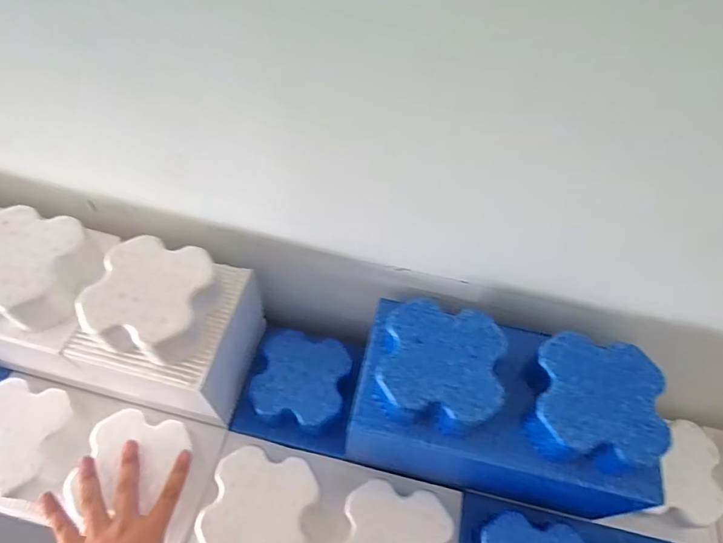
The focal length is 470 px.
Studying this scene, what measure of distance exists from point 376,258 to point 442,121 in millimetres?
355

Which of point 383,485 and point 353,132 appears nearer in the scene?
point 383,485

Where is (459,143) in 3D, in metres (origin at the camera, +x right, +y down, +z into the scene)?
(0.228, -0.297, 1.097)

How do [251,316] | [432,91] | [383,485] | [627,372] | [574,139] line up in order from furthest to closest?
[432,91]
[574,139]
[251,316]
[383,485]
[627,372]

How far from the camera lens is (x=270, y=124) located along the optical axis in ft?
3.422

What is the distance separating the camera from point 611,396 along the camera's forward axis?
0.435 m

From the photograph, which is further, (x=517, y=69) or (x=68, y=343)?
(x=517, y=69)

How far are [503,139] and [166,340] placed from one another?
33.47 inches

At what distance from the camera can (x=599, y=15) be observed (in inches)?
35.47

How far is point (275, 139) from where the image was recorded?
1060mm

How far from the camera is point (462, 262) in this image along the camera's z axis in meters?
1.100

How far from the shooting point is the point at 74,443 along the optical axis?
55.3cm

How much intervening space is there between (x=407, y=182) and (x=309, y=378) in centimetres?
65.8

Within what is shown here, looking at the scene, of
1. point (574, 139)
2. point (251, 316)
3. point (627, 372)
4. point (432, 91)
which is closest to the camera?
point (627, 372)

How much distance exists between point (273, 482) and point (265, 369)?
0.132m

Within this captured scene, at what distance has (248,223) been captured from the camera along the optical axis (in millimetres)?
1067

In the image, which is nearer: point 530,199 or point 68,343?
point 68,343

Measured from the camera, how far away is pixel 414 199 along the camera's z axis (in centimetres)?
112.8

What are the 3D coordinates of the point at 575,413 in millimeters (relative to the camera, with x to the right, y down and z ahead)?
(194, 128, 428)

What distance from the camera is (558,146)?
971 mm

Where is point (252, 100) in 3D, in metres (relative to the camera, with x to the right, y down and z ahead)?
(-0.231, -0.363, 1.007)

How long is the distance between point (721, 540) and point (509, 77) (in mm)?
868

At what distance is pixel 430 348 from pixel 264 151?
73.2 cm
